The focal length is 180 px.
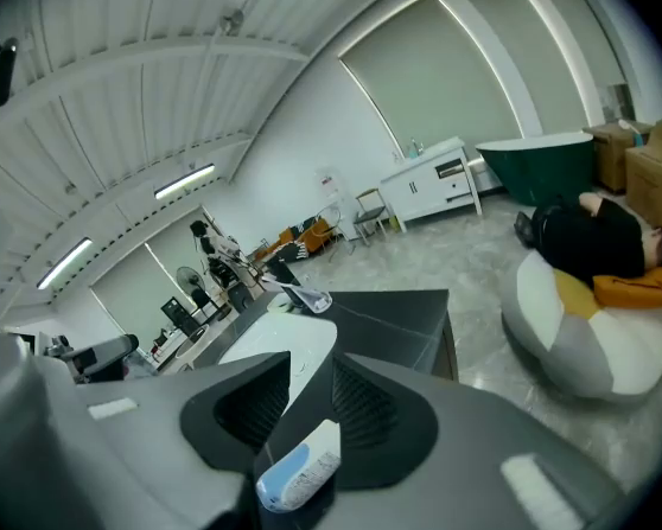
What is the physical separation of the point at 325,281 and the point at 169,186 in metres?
2.762

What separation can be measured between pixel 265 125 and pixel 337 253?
2.628 m

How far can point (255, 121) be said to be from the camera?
241.4cm

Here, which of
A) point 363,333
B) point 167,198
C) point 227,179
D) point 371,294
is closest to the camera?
point 363,333

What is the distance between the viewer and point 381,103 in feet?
5.791

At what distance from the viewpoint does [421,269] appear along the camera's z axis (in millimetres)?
1479

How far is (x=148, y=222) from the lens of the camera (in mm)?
2696

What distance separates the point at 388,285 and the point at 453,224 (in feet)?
3.252

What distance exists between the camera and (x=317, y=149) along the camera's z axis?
2.526 meters

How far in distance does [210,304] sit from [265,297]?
12.171ft

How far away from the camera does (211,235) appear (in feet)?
5.665

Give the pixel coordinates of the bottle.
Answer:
(300, 466)

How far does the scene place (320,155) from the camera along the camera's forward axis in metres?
2.565

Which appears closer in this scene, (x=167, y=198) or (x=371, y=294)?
(x=371, y=294)

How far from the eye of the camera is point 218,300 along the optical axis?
11.629 feet

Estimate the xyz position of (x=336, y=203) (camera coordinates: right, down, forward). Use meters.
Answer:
(0.089, -0.930, 2.639)

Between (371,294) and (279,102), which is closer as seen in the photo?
(371,294)

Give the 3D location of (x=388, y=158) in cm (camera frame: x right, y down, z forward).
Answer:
(78.6, -140.6, 216.1)
